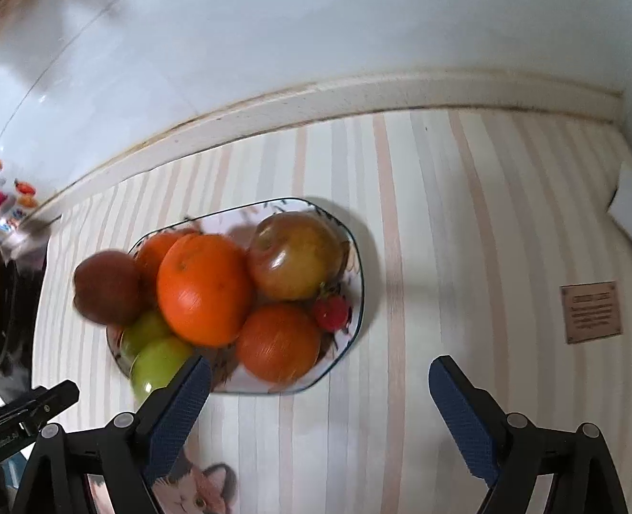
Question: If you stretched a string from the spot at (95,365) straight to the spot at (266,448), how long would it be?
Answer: 261 mm

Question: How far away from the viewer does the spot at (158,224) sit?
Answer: 328 mm

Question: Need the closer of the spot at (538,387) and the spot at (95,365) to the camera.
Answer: the spot at (538,387)

